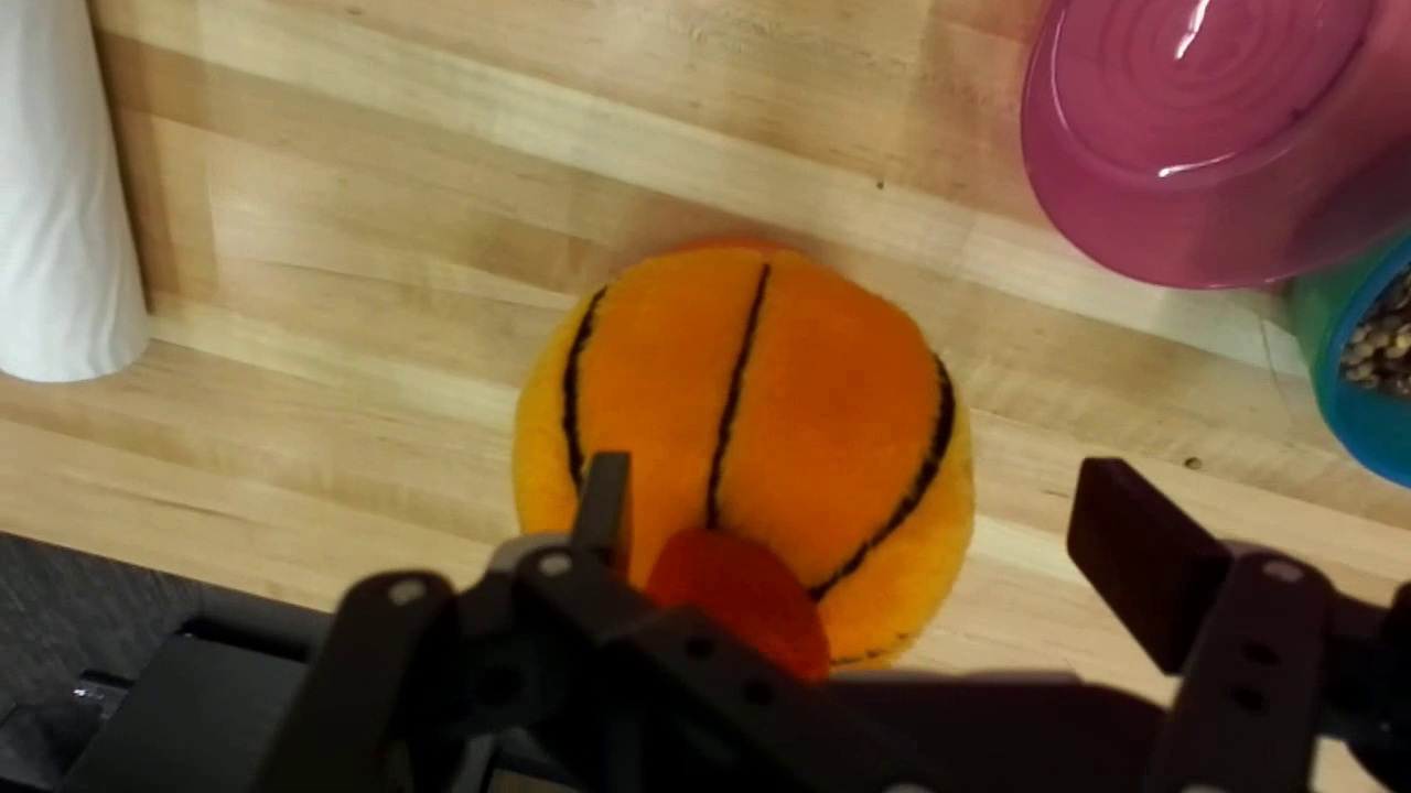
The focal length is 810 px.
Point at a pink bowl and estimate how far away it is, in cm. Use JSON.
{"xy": [1217, 108], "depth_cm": 24.4}
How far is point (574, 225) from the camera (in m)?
0.295
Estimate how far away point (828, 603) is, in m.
0.187
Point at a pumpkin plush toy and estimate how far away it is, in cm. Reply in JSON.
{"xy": [732, 367], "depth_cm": 19.4}
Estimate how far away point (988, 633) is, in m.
0.408
